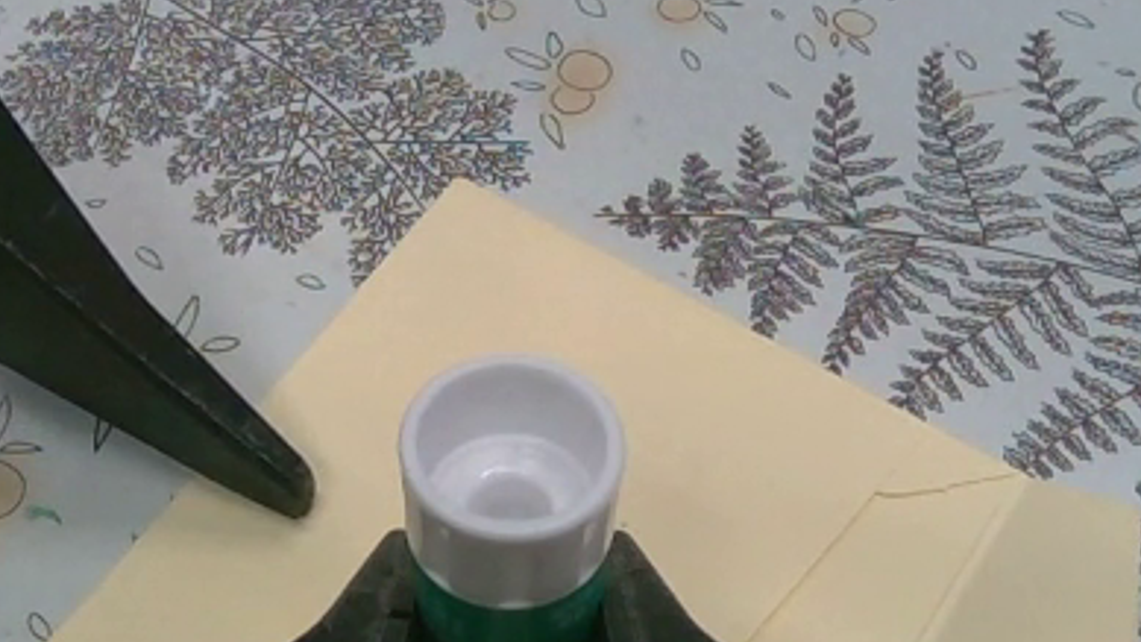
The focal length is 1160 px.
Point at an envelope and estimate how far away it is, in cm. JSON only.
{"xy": [937, 596], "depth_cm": 16.7}
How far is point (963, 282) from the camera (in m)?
0.191
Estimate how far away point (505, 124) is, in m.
0.220
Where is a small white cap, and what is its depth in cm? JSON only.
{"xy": [511, 444], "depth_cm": 10.3}
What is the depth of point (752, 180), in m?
0.207
